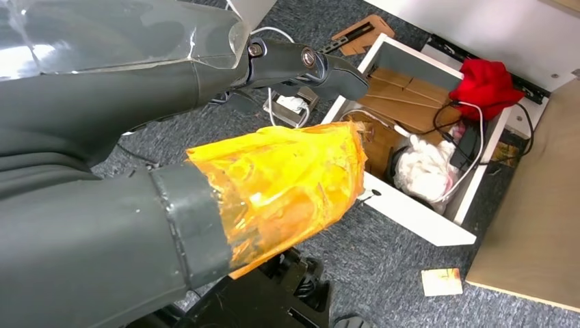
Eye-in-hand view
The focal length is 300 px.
Tell me the distance from the camera to pixel (x=486, y=120).
0.664 meters
How far is pixel (x=464, y=281) from pixel (x=535, y=29)?
0.588 meters
Now determine: pixel (x=449, y=152) or pixel (x=215, y=119), which is farther from the camera?
pixel (x=215, y=119)
What is the depth value of pixel (x=392, y=227)?
0.692 meters
What's the camera's distance to pixel (x=464, y=281)?
0.656 meters
